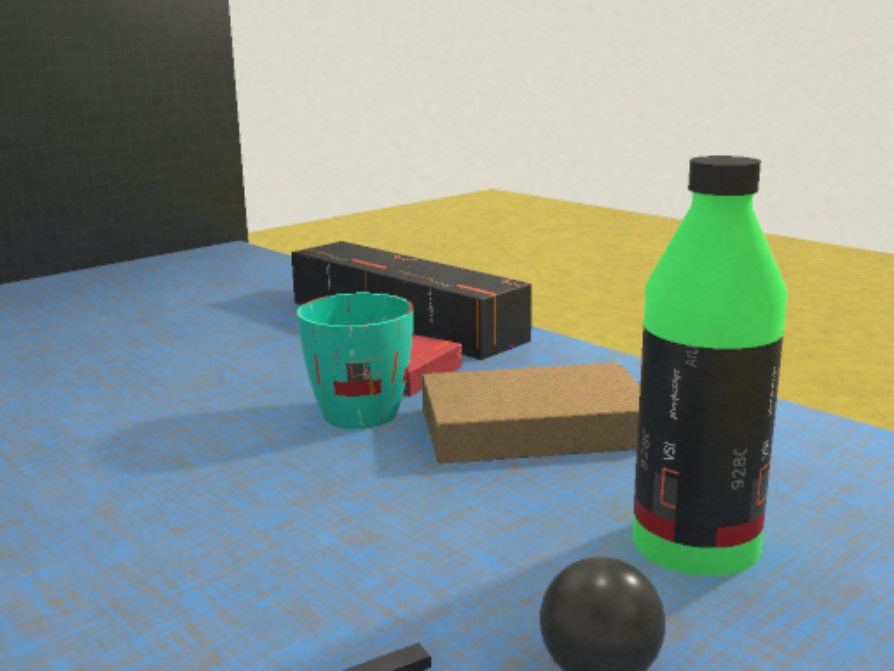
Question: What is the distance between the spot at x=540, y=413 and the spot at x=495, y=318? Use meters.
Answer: Around 0.177 meters

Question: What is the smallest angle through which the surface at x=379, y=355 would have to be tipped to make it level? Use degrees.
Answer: Around 84°

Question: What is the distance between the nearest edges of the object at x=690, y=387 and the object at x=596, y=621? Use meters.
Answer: Around 0.062 meters

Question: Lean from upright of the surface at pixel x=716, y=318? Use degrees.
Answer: Around 0°

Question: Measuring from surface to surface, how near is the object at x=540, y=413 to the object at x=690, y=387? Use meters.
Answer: Around 0.075 meters

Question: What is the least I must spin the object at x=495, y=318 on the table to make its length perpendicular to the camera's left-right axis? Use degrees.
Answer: Around 46°

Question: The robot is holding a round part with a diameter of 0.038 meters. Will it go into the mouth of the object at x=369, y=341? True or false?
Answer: True

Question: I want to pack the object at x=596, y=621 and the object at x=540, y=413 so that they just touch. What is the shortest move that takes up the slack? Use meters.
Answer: Around 0.173 meters

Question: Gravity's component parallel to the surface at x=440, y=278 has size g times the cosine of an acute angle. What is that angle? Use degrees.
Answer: Around 89°

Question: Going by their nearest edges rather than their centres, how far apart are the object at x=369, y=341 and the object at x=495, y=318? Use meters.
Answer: Around 0.095 meters

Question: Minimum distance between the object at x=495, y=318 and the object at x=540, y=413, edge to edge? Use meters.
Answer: Around 0.089 meters

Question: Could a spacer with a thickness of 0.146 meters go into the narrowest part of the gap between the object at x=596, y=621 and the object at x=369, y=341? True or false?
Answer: True

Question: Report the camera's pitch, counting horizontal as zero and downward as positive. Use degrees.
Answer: Around 18°

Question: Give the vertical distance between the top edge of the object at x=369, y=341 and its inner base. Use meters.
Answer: Around 0.072 meters

